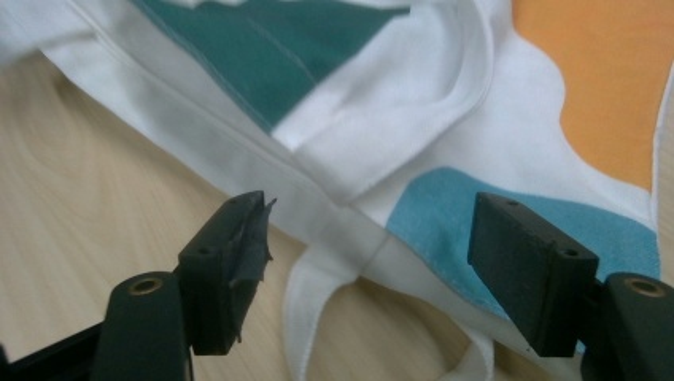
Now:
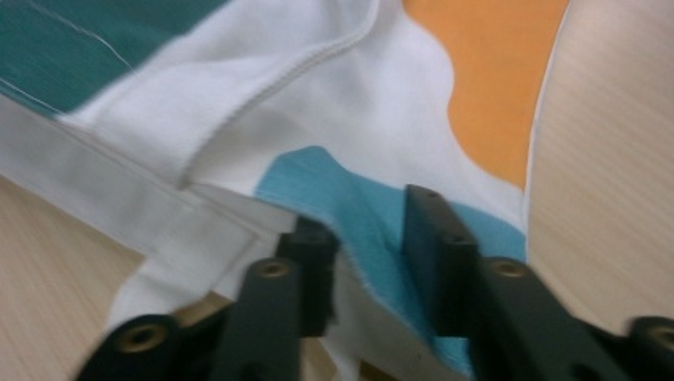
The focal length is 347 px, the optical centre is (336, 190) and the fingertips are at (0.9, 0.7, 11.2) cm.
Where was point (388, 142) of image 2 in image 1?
[503, 150]
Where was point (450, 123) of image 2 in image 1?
[564, 131]
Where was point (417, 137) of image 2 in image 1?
[531, 145]
